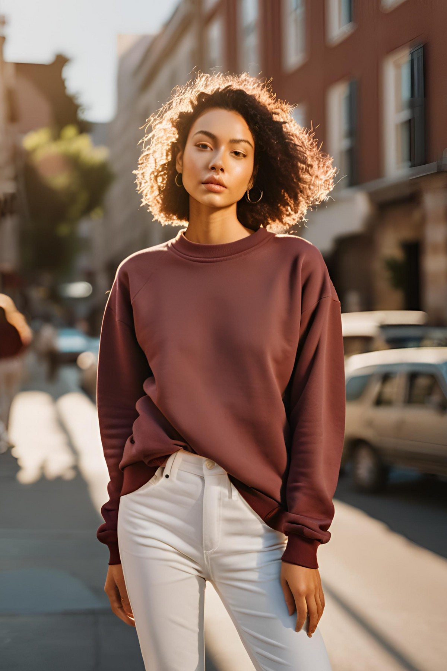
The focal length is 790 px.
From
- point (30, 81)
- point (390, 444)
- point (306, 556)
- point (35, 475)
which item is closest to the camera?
point (306, 556)

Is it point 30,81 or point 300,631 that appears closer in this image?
point 300,631

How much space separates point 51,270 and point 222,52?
30445mm

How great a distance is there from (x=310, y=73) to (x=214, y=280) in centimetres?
506

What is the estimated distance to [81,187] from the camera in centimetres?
796

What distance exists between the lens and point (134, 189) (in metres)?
3.70

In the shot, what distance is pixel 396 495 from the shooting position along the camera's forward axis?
518 centimetres

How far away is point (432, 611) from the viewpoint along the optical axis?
3.72 meters

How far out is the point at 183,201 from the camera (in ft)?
6.20

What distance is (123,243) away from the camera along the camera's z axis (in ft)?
32.3

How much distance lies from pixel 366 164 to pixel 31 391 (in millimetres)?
11488

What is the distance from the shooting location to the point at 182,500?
5.03 feet

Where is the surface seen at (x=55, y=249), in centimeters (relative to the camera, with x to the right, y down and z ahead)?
(-622, -317, 2919)

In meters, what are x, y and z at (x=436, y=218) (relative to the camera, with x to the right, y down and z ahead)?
(1.61, -0.89, 5.96)

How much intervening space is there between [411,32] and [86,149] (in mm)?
3557

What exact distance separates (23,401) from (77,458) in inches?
295

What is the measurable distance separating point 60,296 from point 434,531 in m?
45.1

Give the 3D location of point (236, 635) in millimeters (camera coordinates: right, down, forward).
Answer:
(58, 1307, 3443)

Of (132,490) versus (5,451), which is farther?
(5,451)

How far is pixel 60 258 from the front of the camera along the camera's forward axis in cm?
3153

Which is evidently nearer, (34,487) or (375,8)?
(375,8)

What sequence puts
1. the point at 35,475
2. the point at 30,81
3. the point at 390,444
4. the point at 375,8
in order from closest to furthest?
the point at 375,8 → the point at 30,81 → the point at 390,444 → the point at 35,475

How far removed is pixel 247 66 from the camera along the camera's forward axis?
5.10 m
